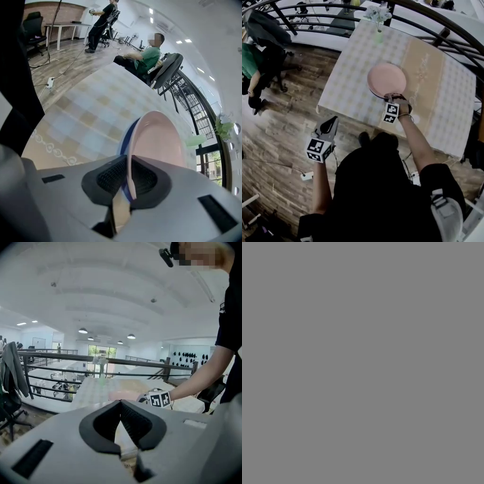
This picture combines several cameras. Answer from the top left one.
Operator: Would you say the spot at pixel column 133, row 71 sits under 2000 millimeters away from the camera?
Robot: Yes
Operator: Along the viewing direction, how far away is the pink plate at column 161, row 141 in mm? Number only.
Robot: 167
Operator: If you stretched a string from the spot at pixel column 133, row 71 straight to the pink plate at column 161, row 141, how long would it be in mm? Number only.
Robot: 1267
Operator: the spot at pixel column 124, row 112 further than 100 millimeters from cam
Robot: Yes
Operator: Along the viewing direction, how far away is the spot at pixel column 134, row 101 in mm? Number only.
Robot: 249
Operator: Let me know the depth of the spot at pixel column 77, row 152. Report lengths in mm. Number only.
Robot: 121
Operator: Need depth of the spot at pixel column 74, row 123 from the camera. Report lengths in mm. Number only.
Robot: 140
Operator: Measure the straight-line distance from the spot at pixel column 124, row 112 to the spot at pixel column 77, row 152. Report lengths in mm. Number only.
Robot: 150
